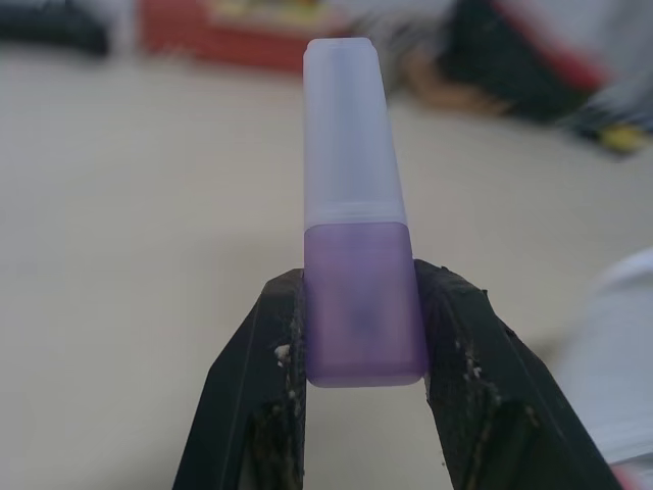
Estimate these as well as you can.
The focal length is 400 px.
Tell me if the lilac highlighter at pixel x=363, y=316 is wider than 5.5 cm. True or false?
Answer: false
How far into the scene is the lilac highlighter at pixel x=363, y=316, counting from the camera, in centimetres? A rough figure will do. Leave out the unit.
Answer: 8
